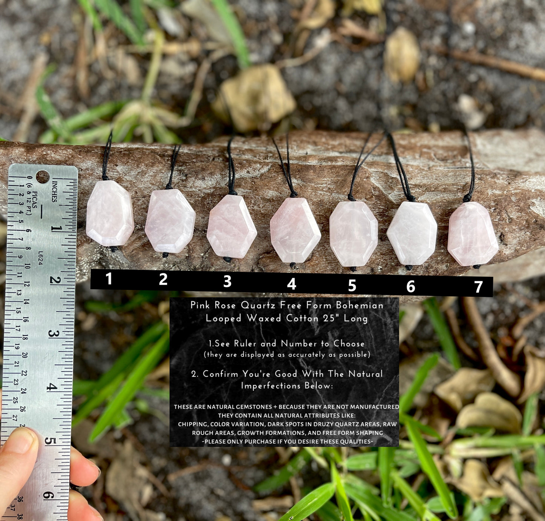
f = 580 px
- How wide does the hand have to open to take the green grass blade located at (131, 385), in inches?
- That'd be about 0.4 inches.
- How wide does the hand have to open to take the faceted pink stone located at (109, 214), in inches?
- That'd be about 0.9 inches.
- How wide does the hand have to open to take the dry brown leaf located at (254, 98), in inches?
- That'd be about 1.7 inches.
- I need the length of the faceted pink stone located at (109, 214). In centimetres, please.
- It measures roughly 3.4 centimetres.
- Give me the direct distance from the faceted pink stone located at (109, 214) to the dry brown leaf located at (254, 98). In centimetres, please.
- About 15.5 centimetres, straight-line.
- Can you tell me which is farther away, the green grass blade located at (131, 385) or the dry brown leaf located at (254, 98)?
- It's the dry brown leaf.
